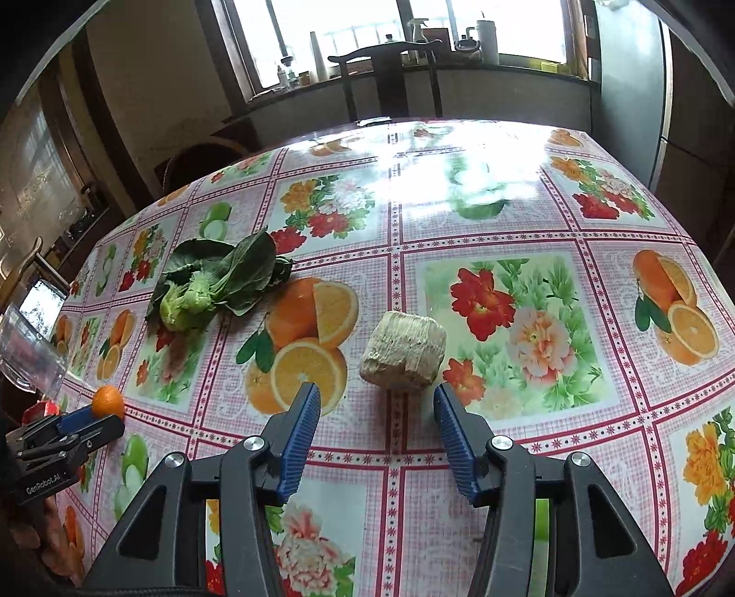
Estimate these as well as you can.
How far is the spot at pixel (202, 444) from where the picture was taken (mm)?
136 millimeters.
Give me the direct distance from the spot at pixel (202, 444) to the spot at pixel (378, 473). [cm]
It's about 10.9 centimeters.
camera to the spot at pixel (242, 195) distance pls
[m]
About 0.256 meters from the camera.
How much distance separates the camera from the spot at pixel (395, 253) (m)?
0.175 meters.
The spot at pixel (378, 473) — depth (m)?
0.115 meters.
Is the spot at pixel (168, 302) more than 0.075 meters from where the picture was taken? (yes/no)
yes
